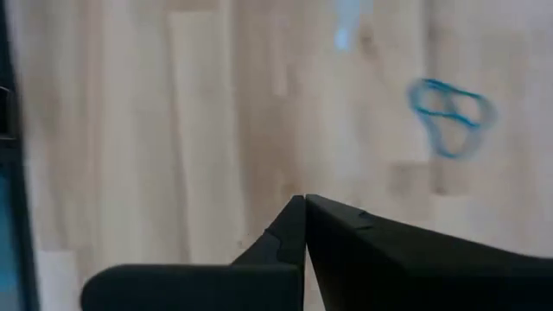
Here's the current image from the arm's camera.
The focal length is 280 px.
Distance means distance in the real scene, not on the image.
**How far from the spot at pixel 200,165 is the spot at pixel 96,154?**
The distance is about 0.094 m.

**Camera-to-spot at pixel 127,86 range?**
The camera is 0.246 m from the spot at pixel 127,86.

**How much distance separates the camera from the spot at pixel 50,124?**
It's roughly 0.246 m from the lens.

